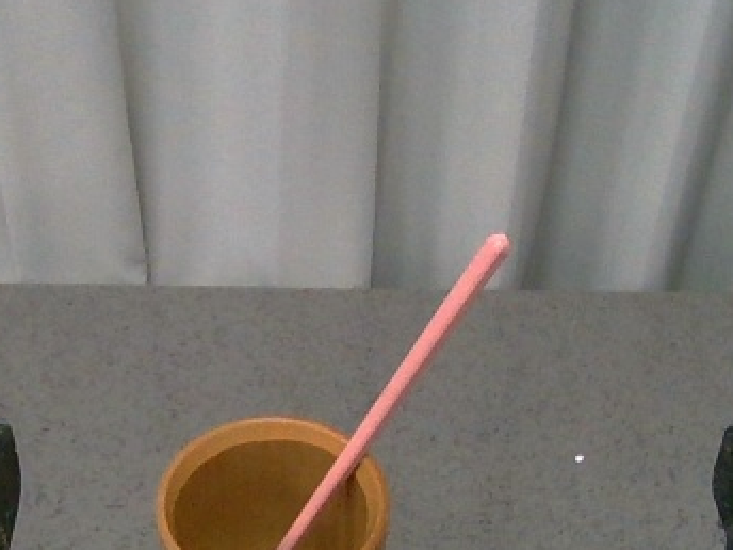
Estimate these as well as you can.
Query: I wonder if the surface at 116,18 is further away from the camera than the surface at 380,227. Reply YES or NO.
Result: NO
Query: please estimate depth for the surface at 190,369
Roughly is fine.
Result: Around 55 cm
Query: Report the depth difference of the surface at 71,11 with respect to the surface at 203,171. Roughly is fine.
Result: Around -9 cm
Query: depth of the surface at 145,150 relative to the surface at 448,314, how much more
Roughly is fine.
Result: Around 32 cm
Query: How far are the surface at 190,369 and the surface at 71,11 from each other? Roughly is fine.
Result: Around 24 cm
